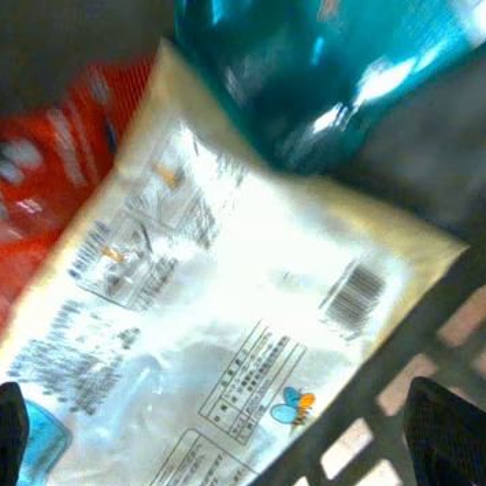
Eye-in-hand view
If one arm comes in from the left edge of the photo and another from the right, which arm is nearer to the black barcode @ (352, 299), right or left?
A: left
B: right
B
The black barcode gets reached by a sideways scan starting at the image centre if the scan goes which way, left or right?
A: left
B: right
B
